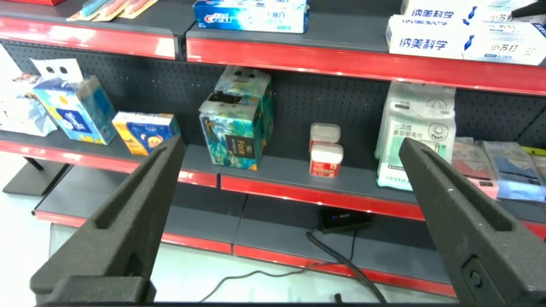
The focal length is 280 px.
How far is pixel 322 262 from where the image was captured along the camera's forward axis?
3.035 feet

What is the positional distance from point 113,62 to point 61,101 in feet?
0.720

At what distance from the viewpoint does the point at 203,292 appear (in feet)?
3.105

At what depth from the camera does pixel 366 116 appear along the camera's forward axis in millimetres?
847

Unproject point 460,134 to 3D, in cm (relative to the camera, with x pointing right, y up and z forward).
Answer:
(57.0, 7.3, 83.5)

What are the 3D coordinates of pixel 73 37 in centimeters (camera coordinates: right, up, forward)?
(-36.7, 22.2, 50.5)

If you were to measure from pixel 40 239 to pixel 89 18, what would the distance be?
3.104 ft

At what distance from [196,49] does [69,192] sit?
914mm

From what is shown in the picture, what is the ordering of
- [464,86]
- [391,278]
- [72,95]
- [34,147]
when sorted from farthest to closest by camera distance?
1. [391,278]
2. [34,147]
3. [72,95]
4. [464,86]

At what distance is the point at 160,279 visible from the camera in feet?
3.165

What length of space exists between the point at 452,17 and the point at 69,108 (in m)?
0.885

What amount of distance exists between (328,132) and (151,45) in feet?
1.529

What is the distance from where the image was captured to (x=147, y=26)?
486mm

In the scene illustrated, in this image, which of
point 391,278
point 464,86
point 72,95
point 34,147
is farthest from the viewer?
point 391,278

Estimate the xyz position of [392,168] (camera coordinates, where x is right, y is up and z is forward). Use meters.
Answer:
(0.309, -0.026, 0.710)

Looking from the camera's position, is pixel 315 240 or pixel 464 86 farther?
pixel 315 240

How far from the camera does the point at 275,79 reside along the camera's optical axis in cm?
81.8

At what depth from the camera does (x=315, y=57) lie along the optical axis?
0.455 meters

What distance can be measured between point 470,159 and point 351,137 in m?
0.318

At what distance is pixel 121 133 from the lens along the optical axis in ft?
2.339

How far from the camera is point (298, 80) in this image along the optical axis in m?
0.810

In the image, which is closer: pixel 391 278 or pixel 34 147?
pixel 34 147

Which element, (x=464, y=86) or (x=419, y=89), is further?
(x=419, y=89)
